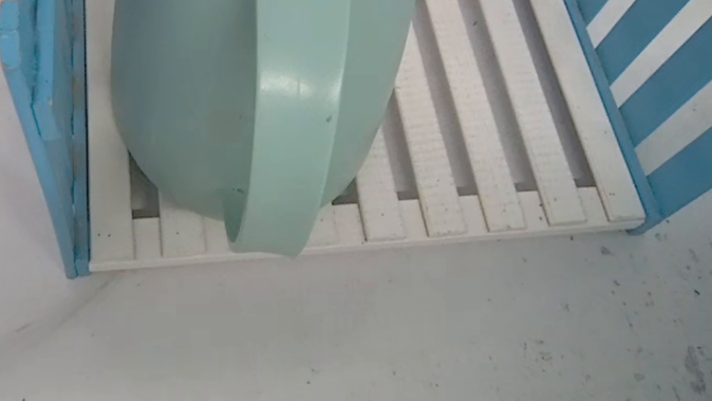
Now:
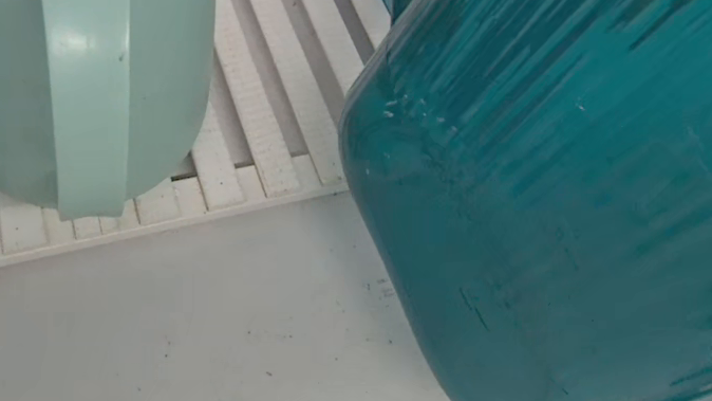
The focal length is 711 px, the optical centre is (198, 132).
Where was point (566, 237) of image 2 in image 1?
moved
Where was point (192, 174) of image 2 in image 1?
[353, 199]
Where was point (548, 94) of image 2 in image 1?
moved
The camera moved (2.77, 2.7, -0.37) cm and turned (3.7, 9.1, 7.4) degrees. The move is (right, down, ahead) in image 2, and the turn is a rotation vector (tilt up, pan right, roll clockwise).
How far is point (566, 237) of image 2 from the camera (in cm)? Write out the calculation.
Same point in image 1: it moved, so can't triangulate
Depth by eye ≈ 22.1 cm
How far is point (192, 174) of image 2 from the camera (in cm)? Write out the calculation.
Same point in image 1: (353, 199)
Lens distortion: small
With the camera's turn undone = (353, 199) rotated by (-3.7, -9.1, -7.4) degrees = (249, 231)
Disparity in x = 249 - 192 = 57 px
Pixels from centre = 249 - 198 = 51 px
Depth = (focal length · move right - pixels from centre · move ahead) / disparity = (711 · 2.77 - 51 · (-0.37)) / 57 = (1969.47 - (-18.87)) / 57 = 1988.34 / 57 = 34.9 cm
